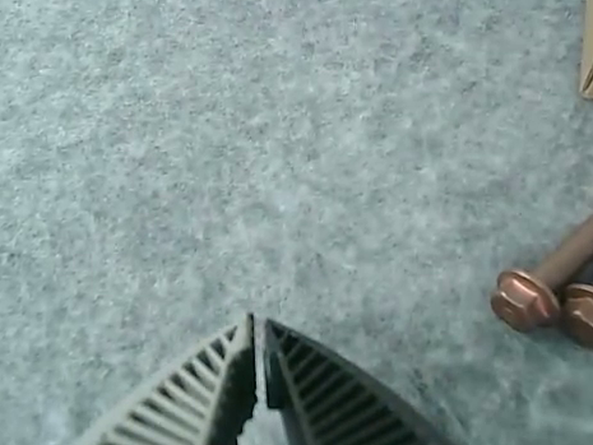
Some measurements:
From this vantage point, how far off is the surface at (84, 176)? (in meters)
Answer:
0.211 m.
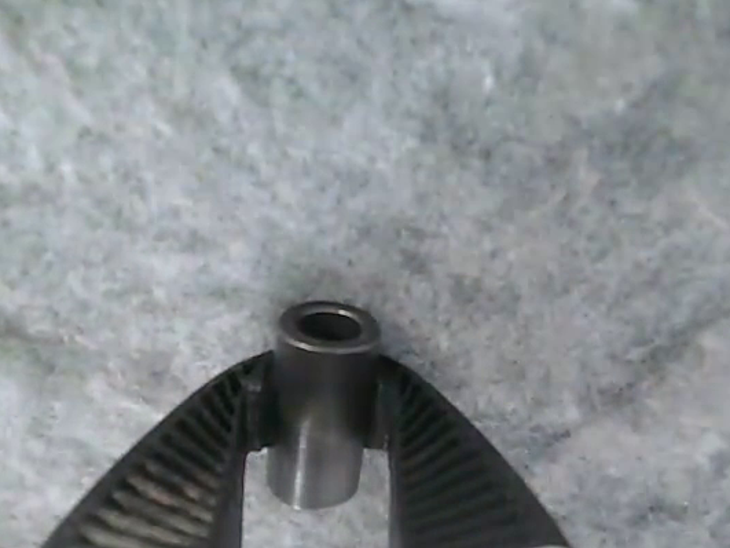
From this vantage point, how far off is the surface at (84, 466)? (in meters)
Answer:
0.127 m.
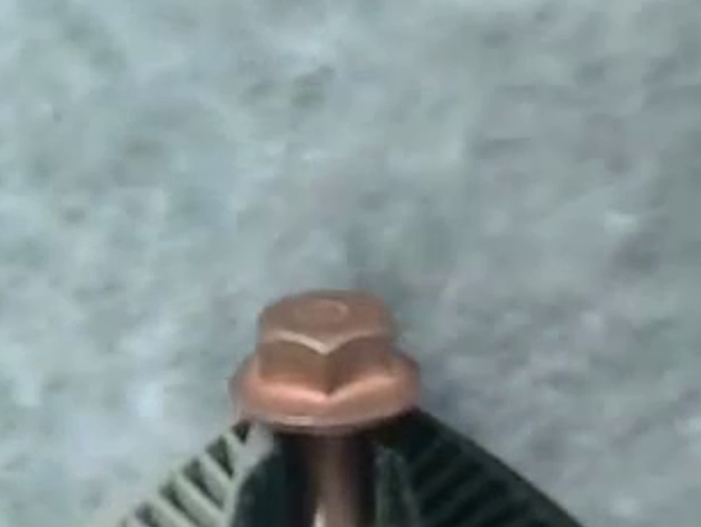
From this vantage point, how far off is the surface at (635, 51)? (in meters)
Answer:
0.117 m.
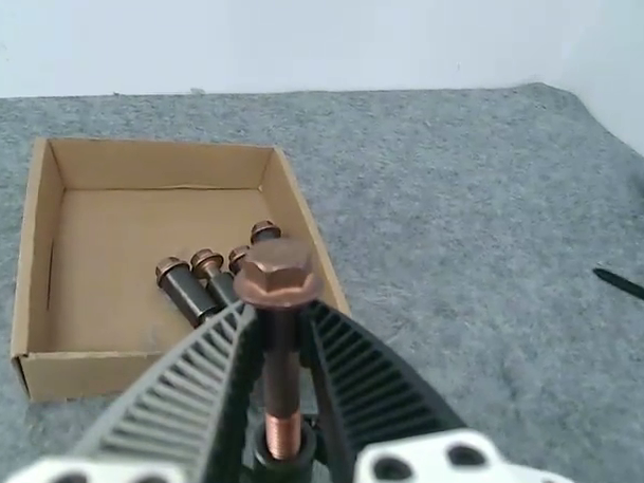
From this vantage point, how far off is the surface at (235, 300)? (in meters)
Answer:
0.262 m.
